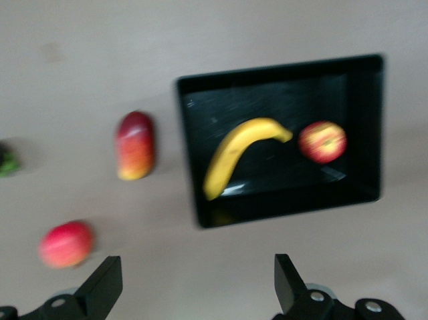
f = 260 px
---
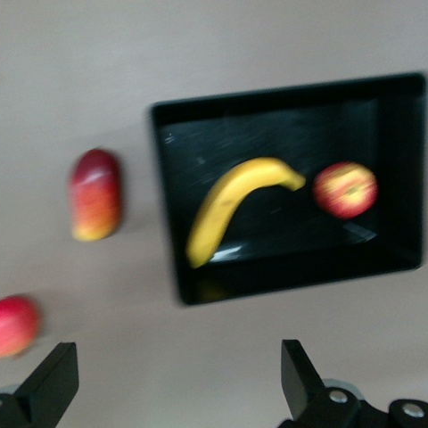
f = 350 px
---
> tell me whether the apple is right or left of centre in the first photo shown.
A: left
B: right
B
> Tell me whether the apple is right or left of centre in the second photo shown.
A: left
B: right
B
